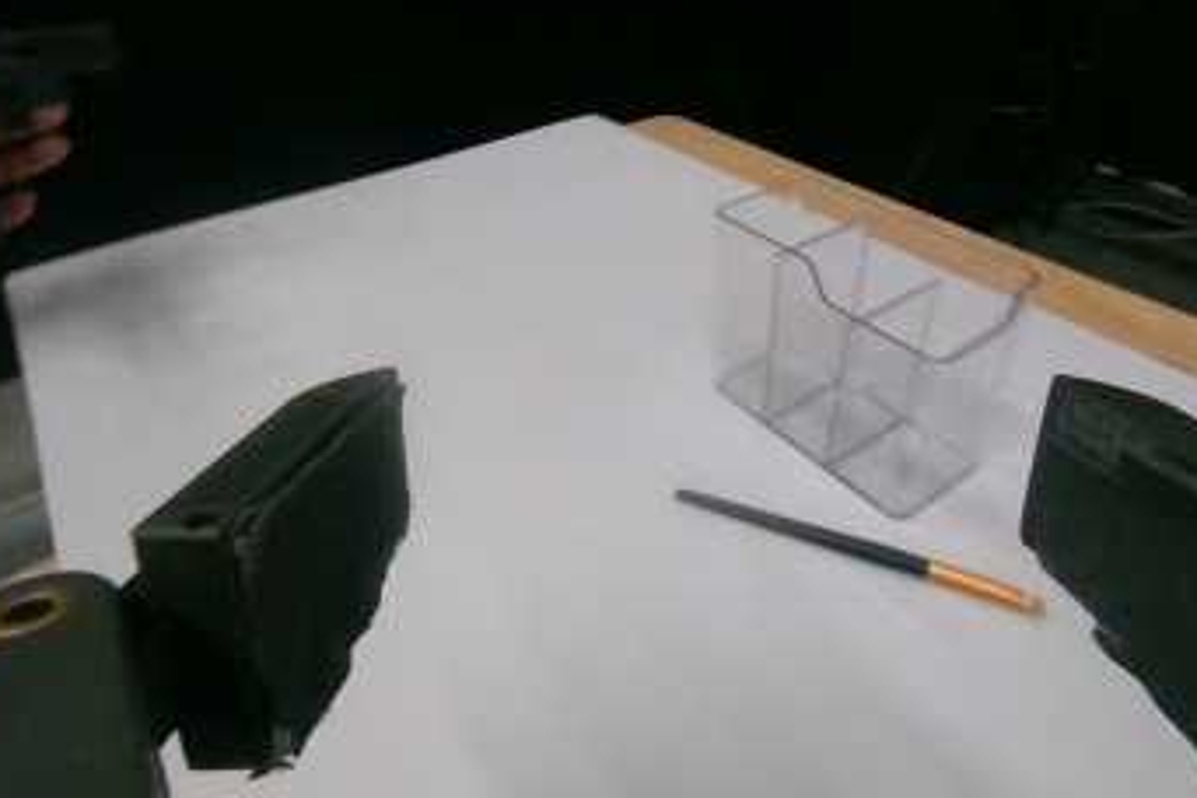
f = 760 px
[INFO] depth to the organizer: 29.5 centimetres
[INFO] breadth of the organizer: 13.8 centimetres
